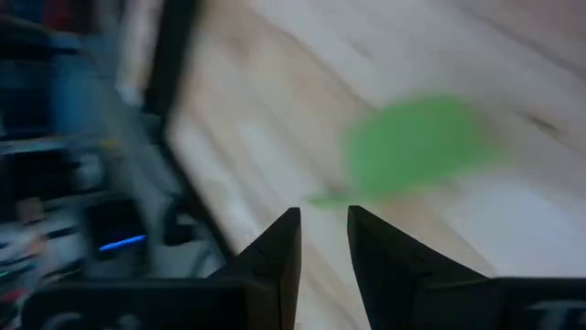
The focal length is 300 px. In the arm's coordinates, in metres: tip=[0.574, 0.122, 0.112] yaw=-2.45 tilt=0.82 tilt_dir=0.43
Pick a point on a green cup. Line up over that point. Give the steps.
Green cup: at (417, 148)
Spot straight below the gripper: (439, 178)
Error right in the image ≈ -0.015 m
Error up in the image ≈ 0.019 m
Image right, in the arm's axes = (cos(yaw), sin(yaw)) = (cos(-2.45), sin(-2.45)) = (-0.770, -0.638)
Image up, in the arm's axes = (-sin(yaw), cos(yaw)) = (0.638, -0.770)
Move = error right × image right + error up × image up = -0.015 × (-0.770, -0.638) + 0.019 × (0.638, -0.770) = (0.024, -0.005) m
Goal = tip + move = (0.574, 0.122) + (0.024, -0.005) = (0.598, 0.117) m
Length of the move = √(0.024² + (-0.005)²) = 0.025 m
Lined up already (within 0.02 m)? 0.025 ≥ 0.02, so no
